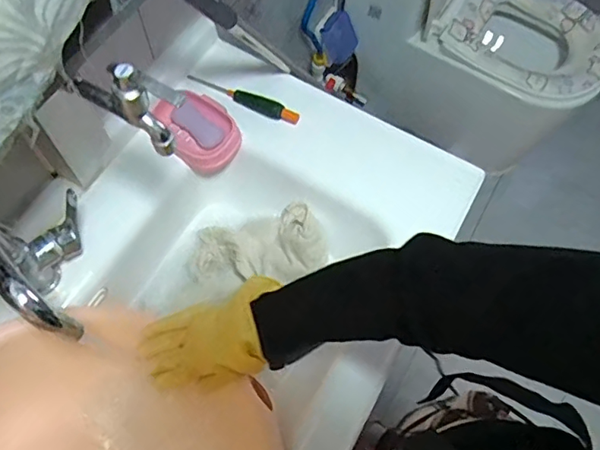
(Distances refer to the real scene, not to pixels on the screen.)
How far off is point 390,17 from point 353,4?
102 millimetres

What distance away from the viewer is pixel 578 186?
1697 mm

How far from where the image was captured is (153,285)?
0.78 metres

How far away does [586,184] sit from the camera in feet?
5.53

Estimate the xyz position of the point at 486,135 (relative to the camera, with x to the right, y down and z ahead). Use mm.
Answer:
(558, -267, 1563)

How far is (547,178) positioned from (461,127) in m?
0.37

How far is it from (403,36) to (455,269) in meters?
1.10

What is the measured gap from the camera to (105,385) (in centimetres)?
65.9

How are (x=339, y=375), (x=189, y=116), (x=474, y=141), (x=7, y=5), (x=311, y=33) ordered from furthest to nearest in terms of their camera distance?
(x=474, y=141)
(x=311, y=33)
(x=189, y=116)
(x=339, y=375)
(x=7, y=5)

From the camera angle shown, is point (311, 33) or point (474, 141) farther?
point (474, 141)

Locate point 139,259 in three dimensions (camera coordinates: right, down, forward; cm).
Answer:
(-23.6, 5.1, 76.7)

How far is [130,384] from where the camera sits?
0.67m

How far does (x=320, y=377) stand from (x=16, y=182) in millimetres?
456

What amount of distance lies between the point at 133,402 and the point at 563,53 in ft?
4.57

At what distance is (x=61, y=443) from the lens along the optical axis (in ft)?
2.00

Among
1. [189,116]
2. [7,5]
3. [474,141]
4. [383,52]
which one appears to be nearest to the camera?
[7,5]

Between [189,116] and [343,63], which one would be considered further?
[343,63]

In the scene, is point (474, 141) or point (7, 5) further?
point (474, 141)

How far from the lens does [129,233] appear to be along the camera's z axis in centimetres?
75.5

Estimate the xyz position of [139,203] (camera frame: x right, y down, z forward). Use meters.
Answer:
(-0.234, -0.032, 0.760)

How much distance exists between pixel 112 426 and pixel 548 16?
1.41 metres

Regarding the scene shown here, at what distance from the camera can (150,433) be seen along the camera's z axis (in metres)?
0.65

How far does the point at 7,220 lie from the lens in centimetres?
66.9
